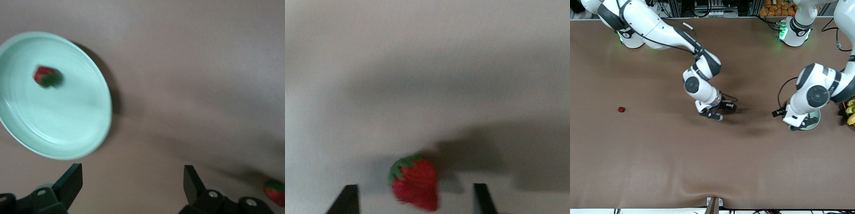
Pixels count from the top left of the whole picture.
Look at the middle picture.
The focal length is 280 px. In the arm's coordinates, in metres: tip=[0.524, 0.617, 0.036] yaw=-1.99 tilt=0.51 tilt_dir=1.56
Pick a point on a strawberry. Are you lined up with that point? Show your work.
Strawberry: pixel (416, 183)
Spot straight below the gripper: (431, 177)
Error right in the image ≈ -0.008 m
Error up in the image ≈ -0.002 m
Image right, in the arm's axes = (cos(yaw), sin(yaw)) = (cos(-1.99), sin(-1.99)) = (-0.407, -0.913)
Image up, in the arm's axes = (-sin(yaw), cos(yaw)) = (0.913, -0.407)
Move = error right * image right + error up * image up = -0.008 * (-0.407, -0.913) + (-0.002) * (0.913, -0.407) = (0.001, 0.008) m
Goal = tip + move = (0.524, 0.617) + (0.001, 0.008) = (0.525, 0.625) m
Length of the move = sqrt(0.001^2 + 0.008^2) = 0.008 m
Lined up (within 0.02 m)? 0.008 < 0.02, so yes
